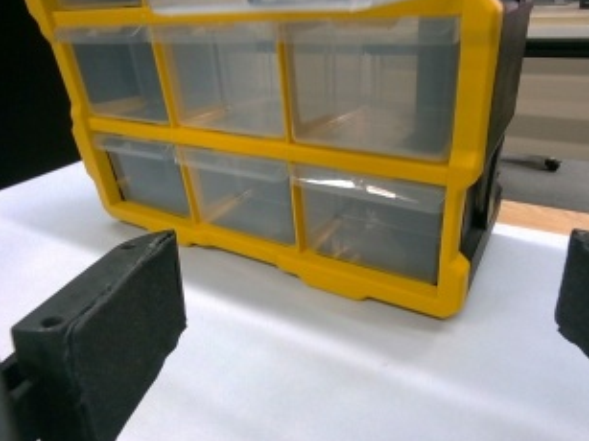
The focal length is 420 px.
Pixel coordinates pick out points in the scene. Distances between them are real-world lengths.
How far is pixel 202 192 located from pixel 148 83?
4.04 inches

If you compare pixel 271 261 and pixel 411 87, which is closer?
pixel 411 87

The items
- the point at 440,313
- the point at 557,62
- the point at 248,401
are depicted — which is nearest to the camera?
the point at 248,401

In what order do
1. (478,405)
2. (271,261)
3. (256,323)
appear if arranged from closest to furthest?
(478,405)
(256,323)
(271,261)

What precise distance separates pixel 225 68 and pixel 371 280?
189mm

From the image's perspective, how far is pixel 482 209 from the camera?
0.307 m

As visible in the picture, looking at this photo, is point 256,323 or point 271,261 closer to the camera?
point 256,323

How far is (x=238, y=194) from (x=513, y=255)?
24.8cm

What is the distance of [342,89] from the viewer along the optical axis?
0.264m

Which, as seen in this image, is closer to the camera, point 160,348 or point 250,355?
point 160,348

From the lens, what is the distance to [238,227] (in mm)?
387

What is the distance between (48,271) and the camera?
0.411m

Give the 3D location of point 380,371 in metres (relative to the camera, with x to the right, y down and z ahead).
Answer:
(0.055, 0.096, 0.262)

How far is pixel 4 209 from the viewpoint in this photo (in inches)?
21.52

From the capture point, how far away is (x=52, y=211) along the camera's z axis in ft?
1.737

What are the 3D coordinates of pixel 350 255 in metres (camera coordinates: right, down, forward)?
(0.044, 0.028, 0.325)

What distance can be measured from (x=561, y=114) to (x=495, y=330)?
1.253m

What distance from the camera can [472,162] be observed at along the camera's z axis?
22.8 cm

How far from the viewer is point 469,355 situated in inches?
10.33

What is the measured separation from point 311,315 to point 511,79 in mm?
221

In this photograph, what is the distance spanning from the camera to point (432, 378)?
0.822 ft

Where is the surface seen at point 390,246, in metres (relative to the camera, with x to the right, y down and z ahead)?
(0.070, 0.019, 0.299)

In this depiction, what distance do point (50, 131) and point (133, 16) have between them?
4.398ft
